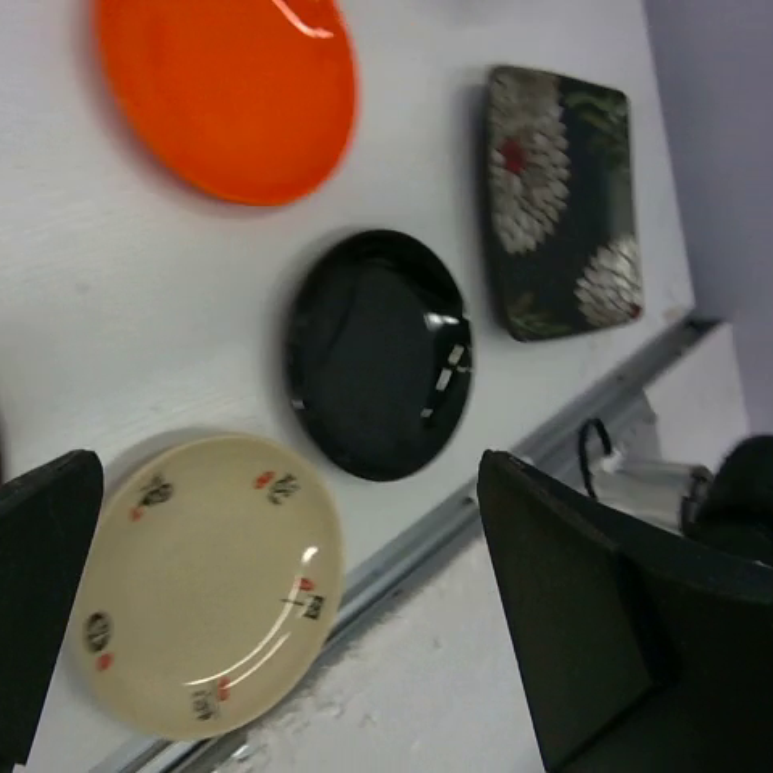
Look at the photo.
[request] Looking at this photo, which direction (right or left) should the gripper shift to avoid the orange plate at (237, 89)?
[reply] right
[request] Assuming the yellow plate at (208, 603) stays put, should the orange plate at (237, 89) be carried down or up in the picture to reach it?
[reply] down
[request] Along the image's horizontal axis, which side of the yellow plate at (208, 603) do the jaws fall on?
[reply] right
